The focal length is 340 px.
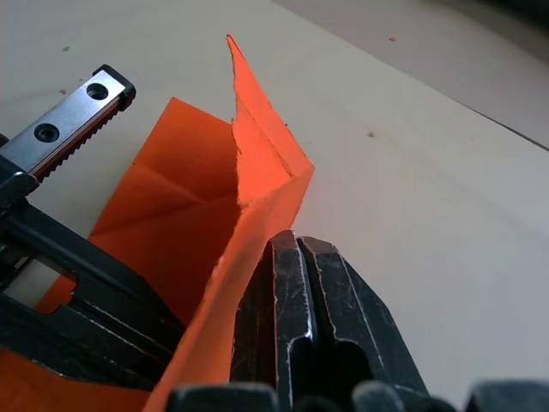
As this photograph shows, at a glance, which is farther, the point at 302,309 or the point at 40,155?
the point at 40,155

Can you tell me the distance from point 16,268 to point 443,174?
7.42 inches

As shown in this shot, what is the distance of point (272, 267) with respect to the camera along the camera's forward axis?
0.074 m

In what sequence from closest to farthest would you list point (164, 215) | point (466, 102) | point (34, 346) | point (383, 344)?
point (383, 344) → point (34, 346) → point (164, 215) → point (466, 102)

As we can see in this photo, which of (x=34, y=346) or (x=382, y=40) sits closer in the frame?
(x=34, y=346)

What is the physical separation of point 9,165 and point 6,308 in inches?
1.52

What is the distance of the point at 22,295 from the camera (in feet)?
0.403

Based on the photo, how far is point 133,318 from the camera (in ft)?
0.326

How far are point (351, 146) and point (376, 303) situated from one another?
118mm

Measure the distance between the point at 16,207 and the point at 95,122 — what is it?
0.112ft

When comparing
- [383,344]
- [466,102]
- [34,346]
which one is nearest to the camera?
[383,344]

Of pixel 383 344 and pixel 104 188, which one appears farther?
pixel 104 188

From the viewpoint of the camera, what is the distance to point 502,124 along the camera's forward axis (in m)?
0.193

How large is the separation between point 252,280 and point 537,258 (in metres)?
0.140

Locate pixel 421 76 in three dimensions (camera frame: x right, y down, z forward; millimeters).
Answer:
(93, -80, 211)

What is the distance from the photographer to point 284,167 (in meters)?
0.114

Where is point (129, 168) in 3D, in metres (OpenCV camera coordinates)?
(-0.063, -0.015, 0.145)

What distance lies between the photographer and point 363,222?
0.148m

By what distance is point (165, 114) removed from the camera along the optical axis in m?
0.163

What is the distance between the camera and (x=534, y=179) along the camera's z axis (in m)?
0.172

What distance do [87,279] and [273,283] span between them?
6.3 cm

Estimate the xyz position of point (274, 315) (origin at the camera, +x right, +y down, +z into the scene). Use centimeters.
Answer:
(0.0, 2.1, 6.2)

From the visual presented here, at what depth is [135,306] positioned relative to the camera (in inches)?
3.96
